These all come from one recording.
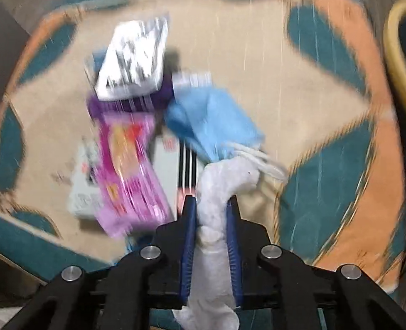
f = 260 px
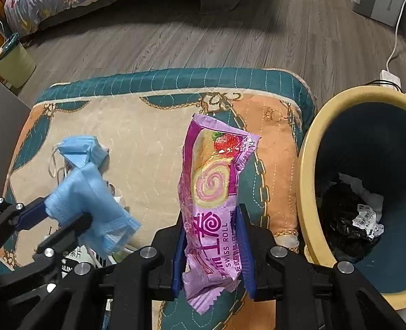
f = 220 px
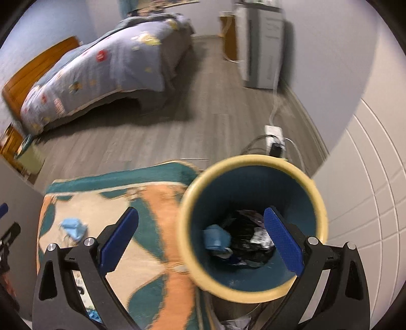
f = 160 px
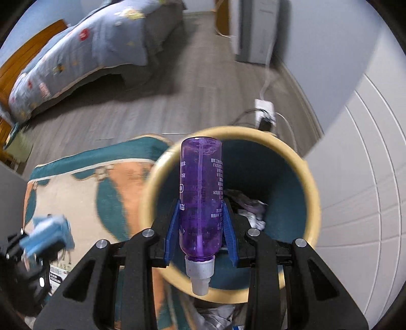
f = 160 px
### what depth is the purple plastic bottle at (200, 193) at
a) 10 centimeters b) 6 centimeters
a) 10 centimeters

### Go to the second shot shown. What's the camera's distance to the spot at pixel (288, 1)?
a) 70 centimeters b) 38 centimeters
a) 70 centimeters

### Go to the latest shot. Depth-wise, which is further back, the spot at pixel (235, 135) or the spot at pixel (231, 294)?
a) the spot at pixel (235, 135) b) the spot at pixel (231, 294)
a) the spot at pixel (235, 135)

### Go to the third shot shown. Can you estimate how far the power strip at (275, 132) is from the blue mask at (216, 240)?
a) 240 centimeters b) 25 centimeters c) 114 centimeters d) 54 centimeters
d) 54 centimeters

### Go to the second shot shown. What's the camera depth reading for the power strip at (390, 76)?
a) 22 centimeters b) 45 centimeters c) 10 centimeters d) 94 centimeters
b) 45 centimeters

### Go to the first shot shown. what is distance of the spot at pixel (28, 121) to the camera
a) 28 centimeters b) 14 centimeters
a) 28 centimeters

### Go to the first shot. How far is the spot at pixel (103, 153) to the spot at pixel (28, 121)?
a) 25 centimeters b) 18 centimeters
b) 18 centimeters

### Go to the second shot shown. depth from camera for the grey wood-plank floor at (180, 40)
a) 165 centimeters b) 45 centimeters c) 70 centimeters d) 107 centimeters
c) 70 centimeters

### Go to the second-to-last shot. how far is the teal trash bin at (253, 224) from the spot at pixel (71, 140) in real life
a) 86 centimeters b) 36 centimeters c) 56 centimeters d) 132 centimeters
d) 132 centimeters

